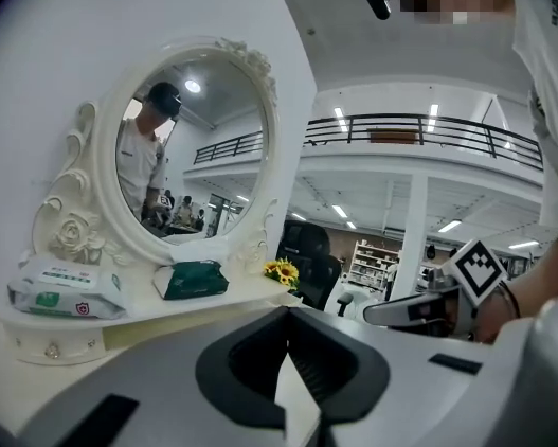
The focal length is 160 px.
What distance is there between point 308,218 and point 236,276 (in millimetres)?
5020

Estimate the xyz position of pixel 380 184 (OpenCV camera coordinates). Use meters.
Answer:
(1.975, -0.778, 2.763)

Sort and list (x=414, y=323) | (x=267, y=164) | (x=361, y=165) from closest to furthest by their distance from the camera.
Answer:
(x=414, y=323)
(x=267, y=164)
(x=361, y=165)

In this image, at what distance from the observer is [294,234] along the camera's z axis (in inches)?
33.99

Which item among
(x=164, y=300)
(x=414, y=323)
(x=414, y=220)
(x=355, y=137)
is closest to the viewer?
(x=414, y=323)

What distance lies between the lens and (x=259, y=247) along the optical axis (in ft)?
1.989

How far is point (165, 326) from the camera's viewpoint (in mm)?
289

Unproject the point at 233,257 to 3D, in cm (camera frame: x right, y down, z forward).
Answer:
(-15.0, 11.2, 50.9)

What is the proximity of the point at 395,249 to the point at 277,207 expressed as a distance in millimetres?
5916

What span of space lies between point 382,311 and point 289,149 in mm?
714

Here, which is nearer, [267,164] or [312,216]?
[267,164]

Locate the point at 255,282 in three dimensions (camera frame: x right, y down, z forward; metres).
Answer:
(-0.087, 0.215, 0.560)

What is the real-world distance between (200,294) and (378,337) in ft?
1.195

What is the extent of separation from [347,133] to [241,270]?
3265 mm

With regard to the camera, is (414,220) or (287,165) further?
(414,220)

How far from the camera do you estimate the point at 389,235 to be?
5013 mm

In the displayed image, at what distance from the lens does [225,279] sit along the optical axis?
15.16 inches

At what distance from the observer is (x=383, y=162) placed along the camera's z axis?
2.168 m

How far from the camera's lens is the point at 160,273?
0.965 feet

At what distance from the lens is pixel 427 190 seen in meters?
1.757

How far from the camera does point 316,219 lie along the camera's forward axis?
18.022ft

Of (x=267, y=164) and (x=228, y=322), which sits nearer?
(x=228, y=322)
